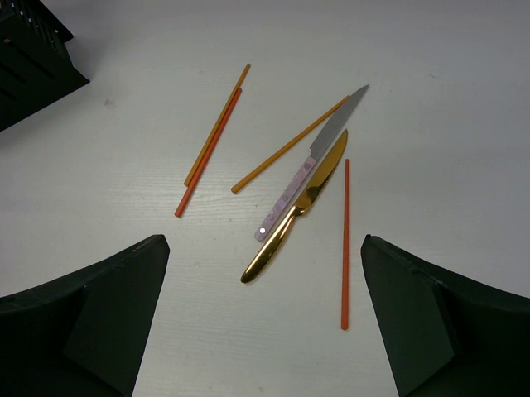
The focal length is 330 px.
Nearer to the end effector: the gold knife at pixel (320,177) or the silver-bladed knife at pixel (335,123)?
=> gold knife
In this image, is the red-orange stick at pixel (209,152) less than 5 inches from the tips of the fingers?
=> No.
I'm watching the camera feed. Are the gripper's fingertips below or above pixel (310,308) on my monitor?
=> Above.
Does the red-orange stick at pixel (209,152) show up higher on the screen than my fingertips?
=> Yes.
